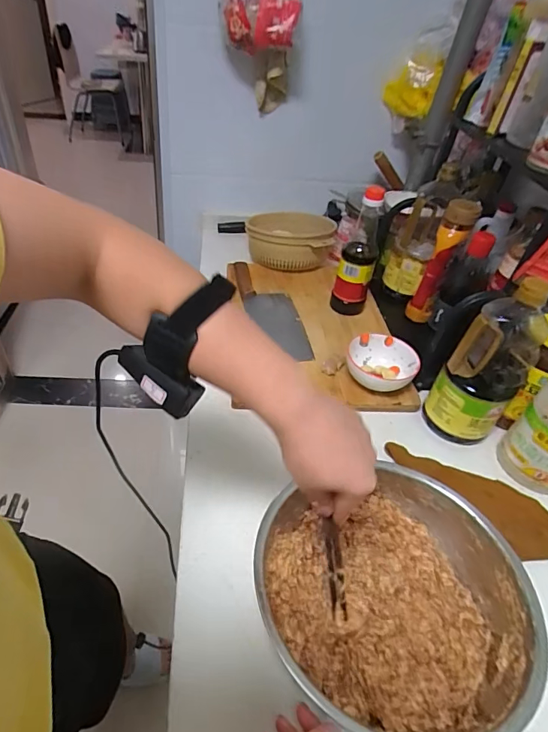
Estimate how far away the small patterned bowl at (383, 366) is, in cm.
72.7
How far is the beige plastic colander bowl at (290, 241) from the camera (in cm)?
101.0
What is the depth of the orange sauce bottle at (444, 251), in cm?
79.7
